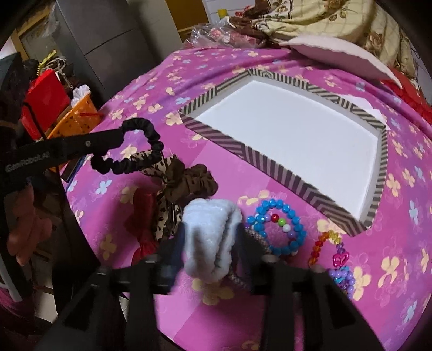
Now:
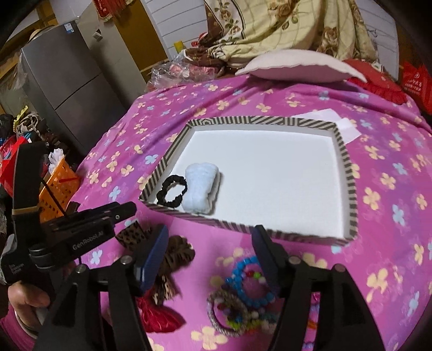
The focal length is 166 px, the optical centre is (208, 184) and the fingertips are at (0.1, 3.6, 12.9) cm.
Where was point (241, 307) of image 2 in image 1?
[262, 244]
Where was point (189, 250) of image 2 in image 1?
[213, 181]
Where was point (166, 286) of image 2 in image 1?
[179, 217]
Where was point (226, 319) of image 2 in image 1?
[241, 265]
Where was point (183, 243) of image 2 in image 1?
[207, 173]
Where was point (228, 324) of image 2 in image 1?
[242, 272]
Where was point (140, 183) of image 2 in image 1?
[168, 118]
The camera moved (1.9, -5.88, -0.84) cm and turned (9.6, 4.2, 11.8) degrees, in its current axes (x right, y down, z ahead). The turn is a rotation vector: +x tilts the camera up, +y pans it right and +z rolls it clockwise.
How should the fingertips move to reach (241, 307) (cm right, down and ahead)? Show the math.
Match in image 1: (262, 244)
Lens distortion: too large to triangulate
Estimated depth ≈ 14.6 cm
Right of the camera ≈ 3.7 cm
Down from the camera ≈ 13.8 cm
From the fingertips = (right, down, depth) - fingertips = (3.7, 13.8, 14.6) - (0.1, 3.6, 12.9) = (3.6, 10.2, 1.7) cm
Between the fingers? no
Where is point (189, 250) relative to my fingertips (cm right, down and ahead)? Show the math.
Match in image 1: (213, 181)
Lens distortion: too large to triangulate
Estimated depth ≈ 21.6 cm
Right of the camera ≈ -2.6 cm
Down from the camera ≈ 9.1 cm
From the fingertips = (right, down, depth) - fingertips = (-2.6, 9.1, 21.6) - (0.1, 3.6, 12.9) = (-2.7, 5.5, 8.7) cm
Between the fingers? no
